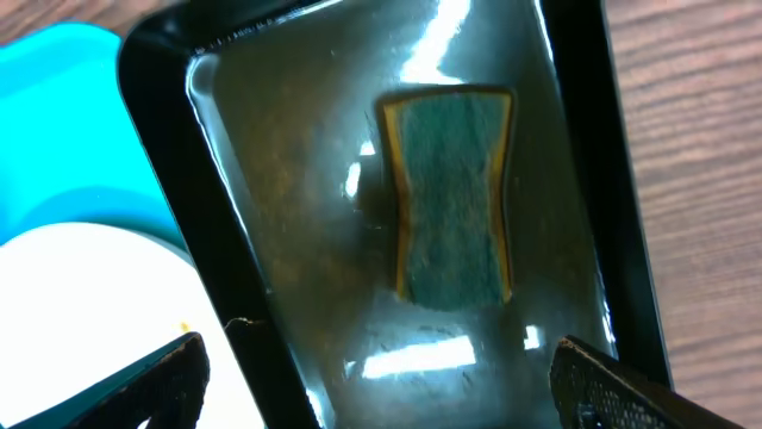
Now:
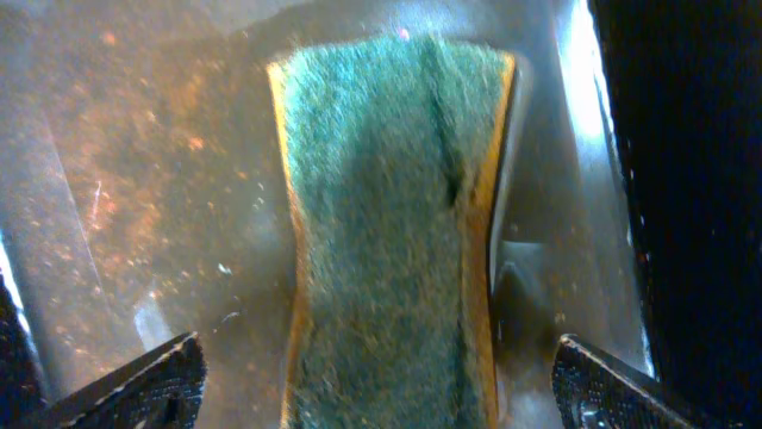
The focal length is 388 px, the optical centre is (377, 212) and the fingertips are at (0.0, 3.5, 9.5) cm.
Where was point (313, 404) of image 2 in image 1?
[415, 271]
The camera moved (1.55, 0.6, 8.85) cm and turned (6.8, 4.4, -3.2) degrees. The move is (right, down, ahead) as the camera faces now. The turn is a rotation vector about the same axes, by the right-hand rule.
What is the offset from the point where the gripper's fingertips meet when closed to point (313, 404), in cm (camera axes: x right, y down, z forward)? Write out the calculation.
Match in image 1: (415, 271)
Lens distortion: small
Corrected for the turn = (415, 271) rotated by (-6.8, -4.4, 3.2) degrees = (381, 320)
Shift in y = 320 - 404 = -84 px
Pixels from centre = 320 - 212 = 108 px
Depth = (focal length * move down - pixels from centre * move ahead) / shift = (388 * 0.6 - 108 * 8.85) / (-84) = (232.8 - 955.8) / (-84) = -723 / (-84) = 8.6 cm
Right of the camera = (x - centre x) * depth / focal length = (313 - 377) * 8.6 / 388 = -1.4 cm
Down from the camera = (y - centre y) * depth / focal length = (404 - 212) * 8.6 / 388 = 4.3 cm
Offset = (right, down, depth) - fingertips = (-1.4, 4.3, 8.6) - (0.0, 3.5, 9.5) = (-1.4, 0.8, -0.9) cm
Between the fingers? yes
